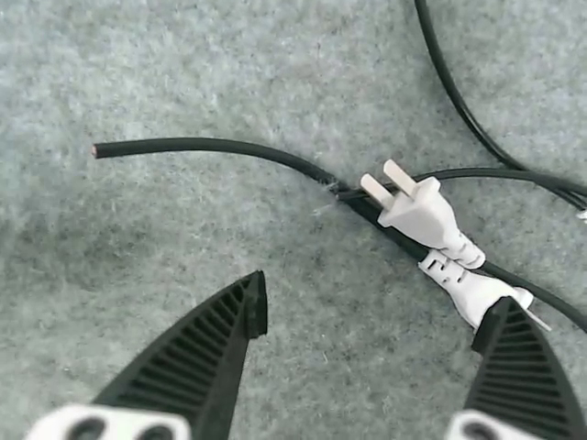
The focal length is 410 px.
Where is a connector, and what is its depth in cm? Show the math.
Position in the image: (418, 211)
Endpoints: (413, 239), (440, 185)
Apparent span = sqrt((440 - 413)**2 + (239 - 185)**2) = 60 px
Physical span ~ 2.2 cm
Depth = focal length * physical span / apparent span = 410 * 2.2 / 60 = 15.0 cm
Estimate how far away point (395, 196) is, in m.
0.153
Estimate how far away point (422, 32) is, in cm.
16.4
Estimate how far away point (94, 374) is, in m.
0.147
